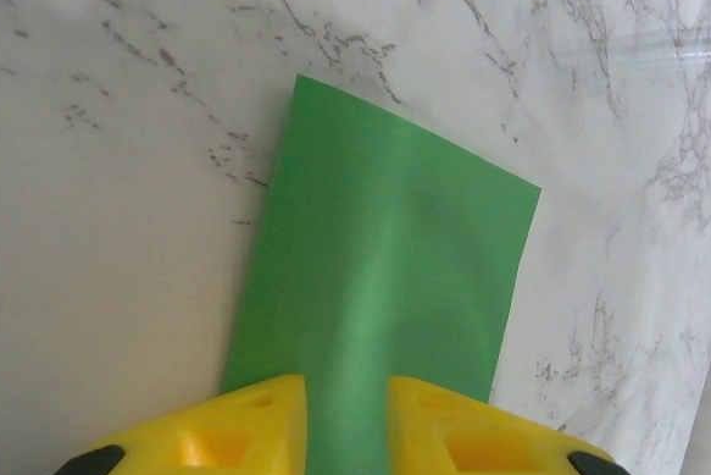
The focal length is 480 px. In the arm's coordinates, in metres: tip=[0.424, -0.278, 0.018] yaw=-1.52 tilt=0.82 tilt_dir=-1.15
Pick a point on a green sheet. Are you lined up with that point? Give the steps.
Green sheet: pixel (393, 235)
Going straight down, the gripper lands at: (330, 392)
Error right in the picture: about 0.017 m
Error up in the picture: about 0.030 m
Picture right, in the arm's axes = (cos(yaw), sin(yaw)) = (cos(-1.52), sin(-1.52)) = (0.051, -0.999)
Picture up, in the arm's axes = (-sin(yaw), cos(yaw)) = (0.999, 0.051)
Move = error right * picture right + error up * picture up = 0.017 * (0.051, -0.999) + 0.030 * (0.999, 0.051) = (0.031, -0.015) m
Target = tip + move = (0.424, -0.278) + (0.031, -0.015) = (0.455, -0.293) m
Distance to move = sqrt(0.031^2 + (-0.015)^2) = 0.034 m
Lined up (within 0.02 m)? 0.034 >= 0.02, so no
